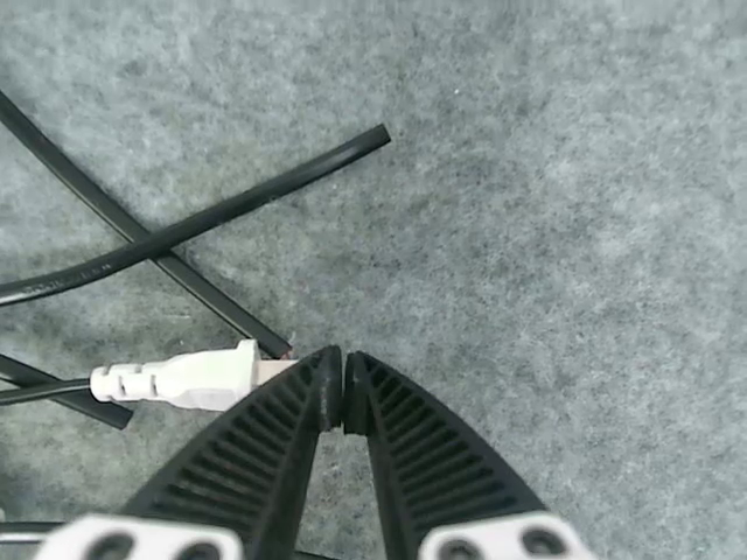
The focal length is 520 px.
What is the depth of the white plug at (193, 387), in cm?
12.1
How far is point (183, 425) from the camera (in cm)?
14.1
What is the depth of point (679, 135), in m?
0.15
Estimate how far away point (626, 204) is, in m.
0.15
